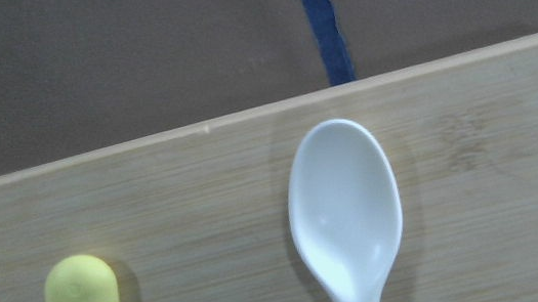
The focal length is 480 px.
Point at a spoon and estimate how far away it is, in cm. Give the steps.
Position in the image: (343, 197)
Opposite edges: (292, 232), (401, 223)
Apparent span = sqrt((401 - 292)^2 + (232 - 223)^2) = 109 px
Physical span ≈ 3.4 cm
Depth = focal length * physical span / apparent span = 480 * 3.4 / 109 = 15.0 cm
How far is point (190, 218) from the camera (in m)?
0.155
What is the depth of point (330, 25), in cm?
16.4
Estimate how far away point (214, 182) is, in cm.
15.4
